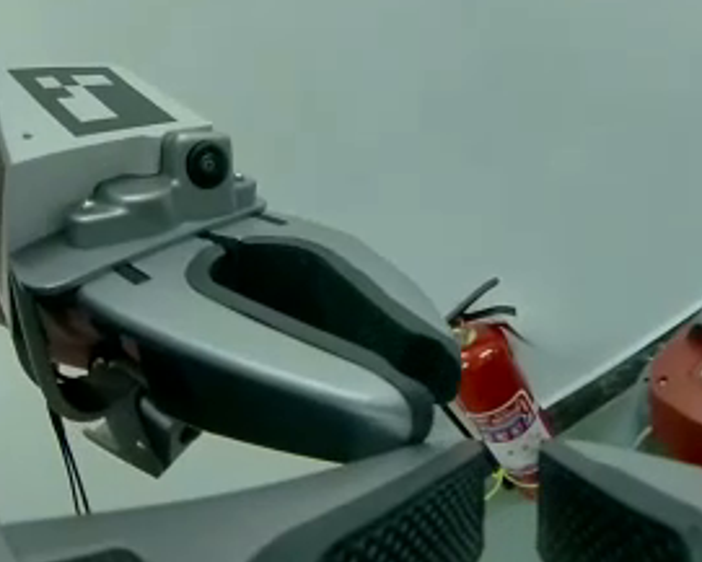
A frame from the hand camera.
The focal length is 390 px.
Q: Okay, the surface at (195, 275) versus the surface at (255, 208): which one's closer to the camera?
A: the surface at (195, 275)
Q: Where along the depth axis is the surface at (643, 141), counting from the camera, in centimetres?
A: approx. 54.7 centimetres
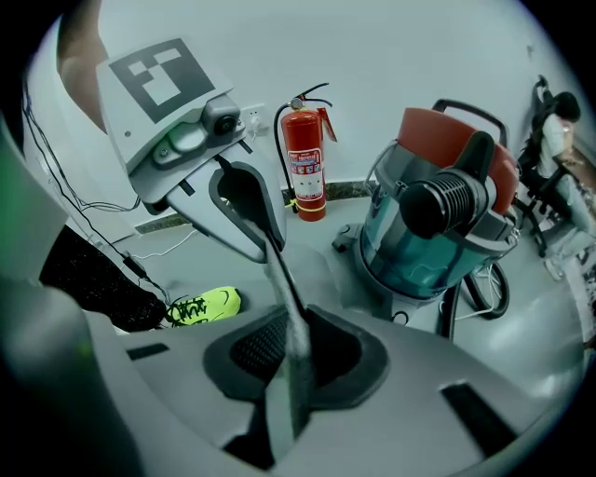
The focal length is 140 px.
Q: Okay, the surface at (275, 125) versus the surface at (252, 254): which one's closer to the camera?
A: the surface at (252, 254)
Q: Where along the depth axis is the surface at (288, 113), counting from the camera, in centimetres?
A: approx. 36.2 centimetres
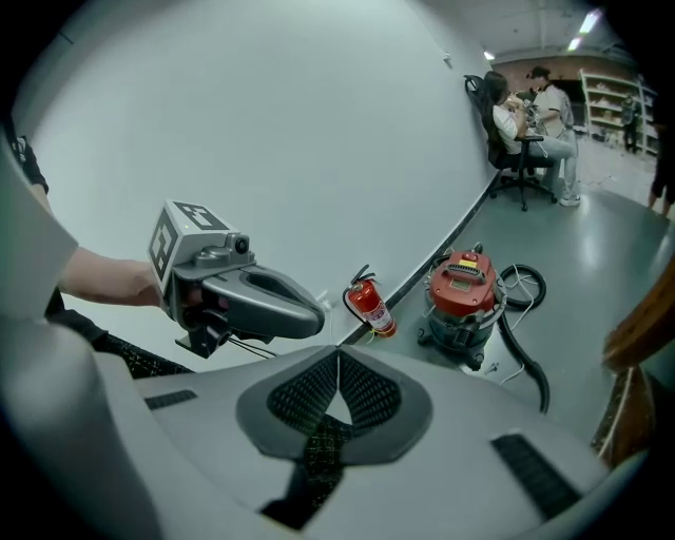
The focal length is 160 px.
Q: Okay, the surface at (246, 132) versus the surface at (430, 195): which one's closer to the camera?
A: the surface at (246, 132)
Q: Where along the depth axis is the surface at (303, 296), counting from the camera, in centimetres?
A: approx. 14.4 centimetres
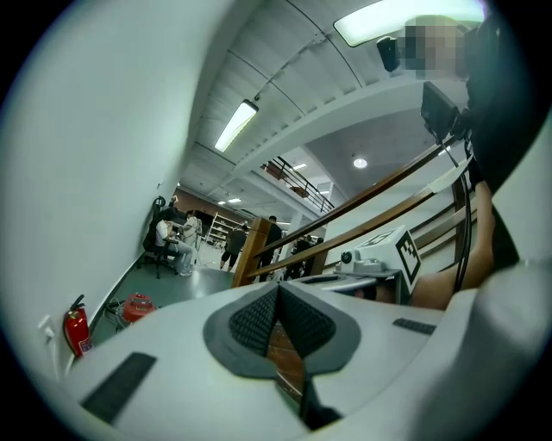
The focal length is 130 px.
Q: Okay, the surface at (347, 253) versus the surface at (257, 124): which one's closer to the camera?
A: the surface at (347, 253)
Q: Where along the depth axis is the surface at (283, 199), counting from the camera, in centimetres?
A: approx. 387.5 centimetres
